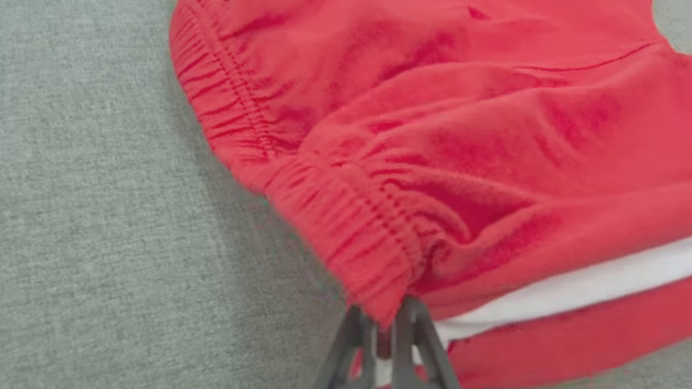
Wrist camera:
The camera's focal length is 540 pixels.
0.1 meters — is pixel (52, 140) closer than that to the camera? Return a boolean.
False
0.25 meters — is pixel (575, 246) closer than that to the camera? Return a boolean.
True
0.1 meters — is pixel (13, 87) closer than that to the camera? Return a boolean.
False
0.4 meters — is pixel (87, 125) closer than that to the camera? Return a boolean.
True
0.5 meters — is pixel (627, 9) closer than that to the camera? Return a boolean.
True
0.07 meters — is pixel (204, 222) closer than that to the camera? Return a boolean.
False
